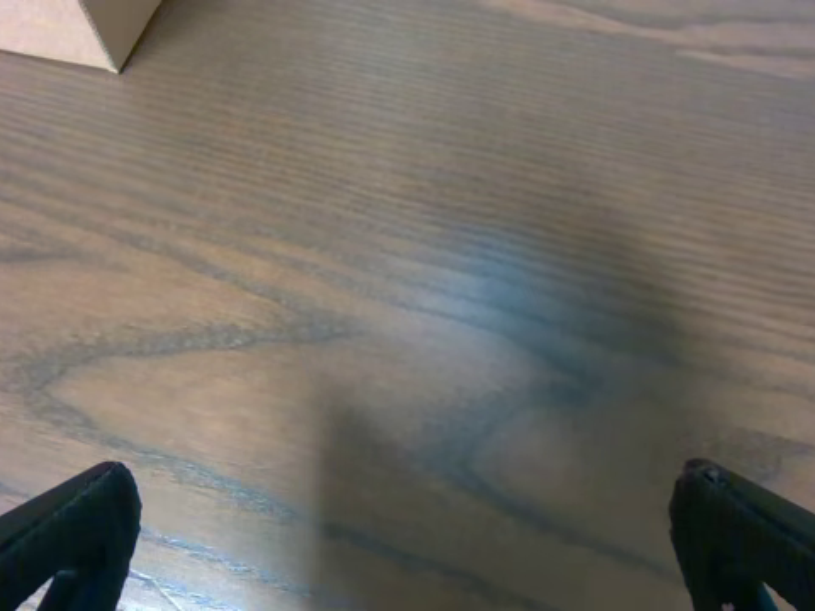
In the tool frame, the up-or-down offset from the tool line to the box at (50, 26) is 8.1 cm up.
To grasp the box at (50, 26), the jaws have to slide left.
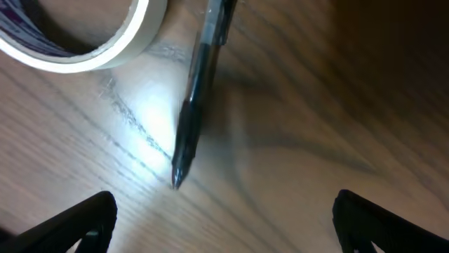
In the tool frame, the up-or-down offset from the tool line to the white tape roll at (84, 42) is 6.1 cm up.
To grasp the dark pen at (197, 91), the jaws have to slide left.
